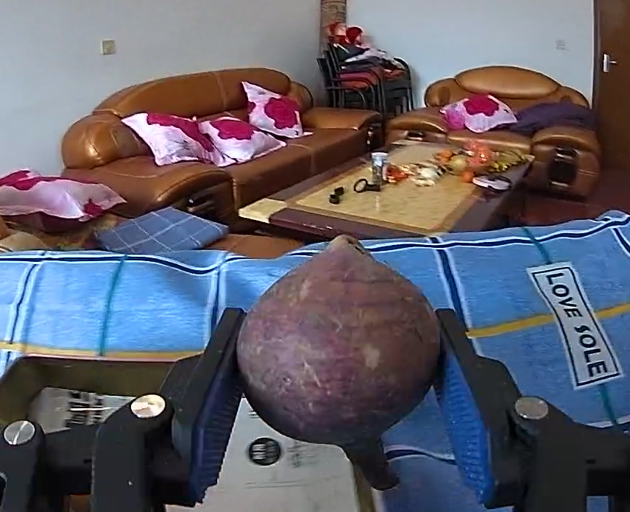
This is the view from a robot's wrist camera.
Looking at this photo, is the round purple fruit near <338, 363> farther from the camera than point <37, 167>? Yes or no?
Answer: No.
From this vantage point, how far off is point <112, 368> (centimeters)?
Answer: The depth is 23.9 centimeters.
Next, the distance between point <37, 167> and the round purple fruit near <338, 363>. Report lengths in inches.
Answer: Close to 102.4 inches.
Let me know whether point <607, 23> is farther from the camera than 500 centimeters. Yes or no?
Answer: No.
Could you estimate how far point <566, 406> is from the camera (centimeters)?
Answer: Somewhere near 21.9 centimeters.
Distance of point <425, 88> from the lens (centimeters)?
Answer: Around 388.7 centimeters.
